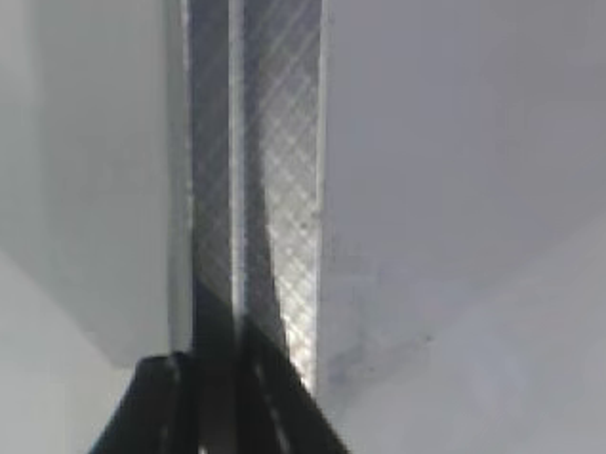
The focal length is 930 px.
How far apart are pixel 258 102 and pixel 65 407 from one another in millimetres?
49

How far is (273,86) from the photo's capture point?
0.349 feet

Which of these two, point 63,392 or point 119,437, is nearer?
point 119,437

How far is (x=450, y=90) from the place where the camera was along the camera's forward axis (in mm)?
114

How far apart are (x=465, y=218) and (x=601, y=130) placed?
1.9cm

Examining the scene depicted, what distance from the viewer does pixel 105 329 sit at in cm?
11.9

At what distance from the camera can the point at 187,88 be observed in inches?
4.11

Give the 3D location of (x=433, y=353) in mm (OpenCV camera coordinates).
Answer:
(17, 17, 130)

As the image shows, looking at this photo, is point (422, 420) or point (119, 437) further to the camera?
point (422, 420)

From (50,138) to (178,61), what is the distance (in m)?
0.018

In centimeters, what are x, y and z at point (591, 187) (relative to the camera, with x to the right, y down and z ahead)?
(3.6, -0.5, 12.3)

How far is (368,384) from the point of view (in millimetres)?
130

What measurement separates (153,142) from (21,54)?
1.8cm

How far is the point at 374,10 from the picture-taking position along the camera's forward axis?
0.352ft

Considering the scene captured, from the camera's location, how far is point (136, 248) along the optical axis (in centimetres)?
11.5

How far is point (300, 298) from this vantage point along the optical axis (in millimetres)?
119

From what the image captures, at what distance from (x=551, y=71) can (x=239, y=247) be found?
0.140 feet

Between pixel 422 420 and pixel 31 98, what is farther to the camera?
pixel 422 420

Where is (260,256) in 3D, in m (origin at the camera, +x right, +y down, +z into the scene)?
(-0.005, 0.004, 0.115)

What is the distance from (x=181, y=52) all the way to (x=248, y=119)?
0.036 feet

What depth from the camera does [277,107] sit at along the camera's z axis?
10.8cm
